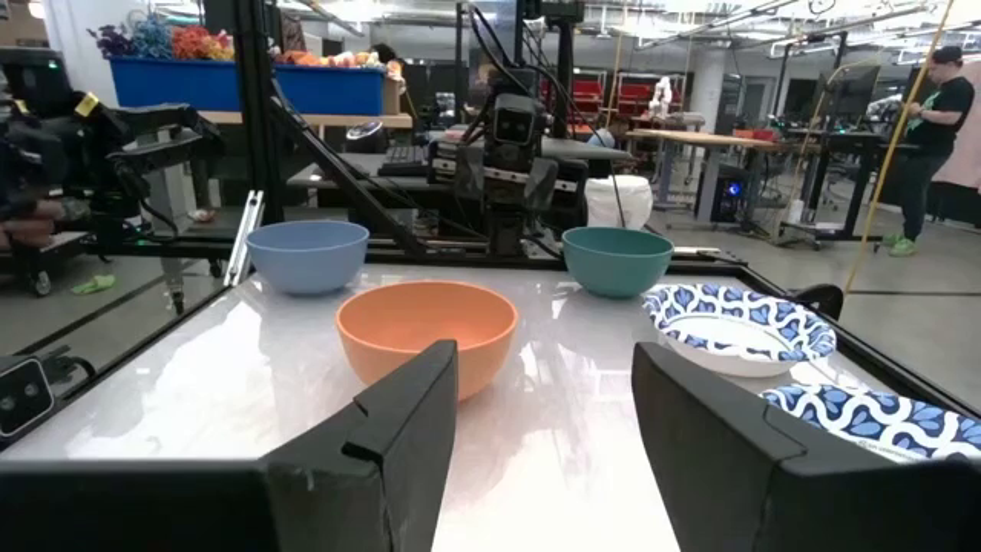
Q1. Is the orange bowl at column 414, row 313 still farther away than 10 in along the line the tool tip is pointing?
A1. Yes

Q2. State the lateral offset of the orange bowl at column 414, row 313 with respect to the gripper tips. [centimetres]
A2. Left: 9.7 cm

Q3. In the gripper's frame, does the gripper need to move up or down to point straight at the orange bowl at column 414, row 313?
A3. Down

